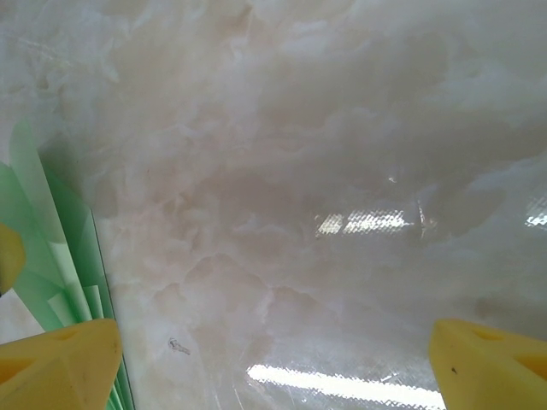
depth of pixel column 419, row 312
In cm, please. Round it. That's 11 cm.
At what distance from the camera does pixel column 72, row 180 appear? In cm, please. Round it. It's roughly 20 cm from the lens.
What's the depth to pixel column 166, row 18? In cm, please. Round it. It's about 17 cm away.
What is the depth value of pixel column 312, row 209? In cm, please. Round it. Estimated at 13 cm.
Pixel column 240, row 125 closer than pixel column 155, row 318? Answer yes or no. yes
Is pixel column 419, row 167 out past 6.6 cm from the camera? Answer yes or no. yes
